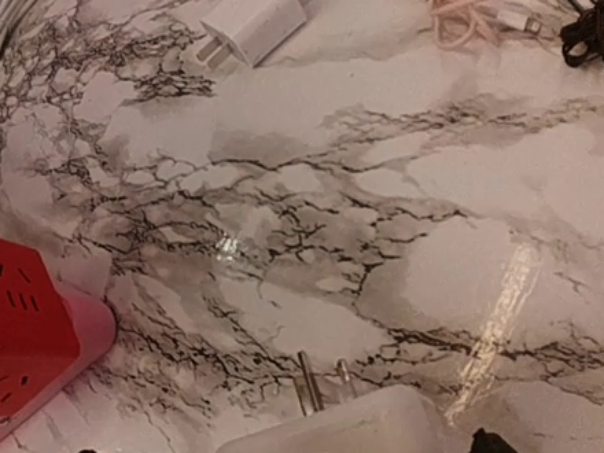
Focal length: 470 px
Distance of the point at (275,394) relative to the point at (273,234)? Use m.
approx 0.067 m
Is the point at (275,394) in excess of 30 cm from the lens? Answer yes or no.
no
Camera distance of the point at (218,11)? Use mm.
About 241 mm from the camera.
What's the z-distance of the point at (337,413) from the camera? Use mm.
I'd say 101 mm.
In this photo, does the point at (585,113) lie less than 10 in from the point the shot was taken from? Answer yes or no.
yes
